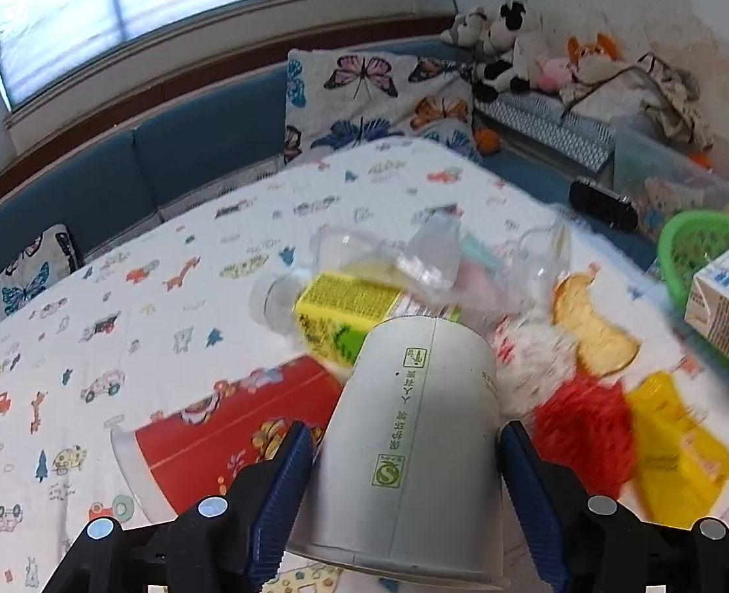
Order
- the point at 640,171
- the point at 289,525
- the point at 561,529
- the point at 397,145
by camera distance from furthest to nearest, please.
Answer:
1. the point at 640,171
2. the point at 397,145
3. the point at 289,525
4. the point at 561,529

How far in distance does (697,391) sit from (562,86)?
3.535ft

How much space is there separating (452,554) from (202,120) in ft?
4.090

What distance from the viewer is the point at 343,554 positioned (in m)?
0.078

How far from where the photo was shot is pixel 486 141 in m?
1.161

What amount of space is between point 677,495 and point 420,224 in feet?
1.045

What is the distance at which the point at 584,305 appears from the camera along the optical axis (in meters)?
0.264

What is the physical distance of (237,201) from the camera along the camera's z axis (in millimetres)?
495

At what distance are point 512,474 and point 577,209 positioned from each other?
37.30 inches

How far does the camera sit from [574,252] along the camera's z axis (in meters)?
0.318

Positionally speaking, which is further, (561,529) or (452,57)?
(452,57)

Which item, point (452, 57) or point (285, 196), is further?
point (452, 57)

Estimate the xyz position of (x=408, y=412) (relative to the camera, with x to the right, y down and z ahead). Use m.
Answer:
(0.012, 0.032, 0.107)

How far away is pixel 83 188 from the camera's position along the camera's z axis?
0.993 meters

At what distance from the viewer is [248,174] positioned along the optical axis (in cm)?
116.4

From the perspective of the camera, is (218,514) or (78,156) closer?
(218,514)

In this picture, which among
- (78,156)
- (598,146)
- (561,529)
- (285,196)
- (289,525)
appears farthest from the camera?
(78,156)

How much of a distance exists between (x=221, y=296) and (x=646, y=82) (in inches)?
41.37

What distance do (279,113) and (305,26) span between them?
2.773 feet

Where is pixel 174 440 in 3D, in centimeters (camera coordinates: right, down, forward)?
(-8.6, 6.2, 15.8)

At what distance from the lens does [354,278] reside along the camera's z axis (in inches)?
9.95

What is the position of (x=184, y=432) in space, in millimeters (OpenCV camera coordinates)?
(-83, 59, 163)

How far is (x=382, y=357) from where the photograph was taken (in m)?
0.127
